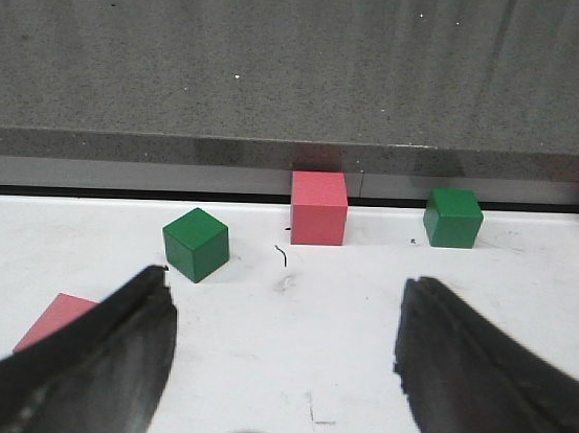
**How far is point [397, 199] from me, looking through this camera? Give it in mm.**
Depth: 641 mm.

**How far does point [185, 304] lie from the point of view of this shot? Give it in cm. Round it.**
Its depth is about 51 cm.

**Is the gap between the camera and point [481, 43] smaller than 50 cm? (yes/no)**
No

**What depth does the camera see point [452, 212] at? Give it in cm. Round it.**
Estimated at 56 cm.

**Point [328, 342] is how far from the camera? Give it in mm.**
It's roughly 489 mm from the lens.

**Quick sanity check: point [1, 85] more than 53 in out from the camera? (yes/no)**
No

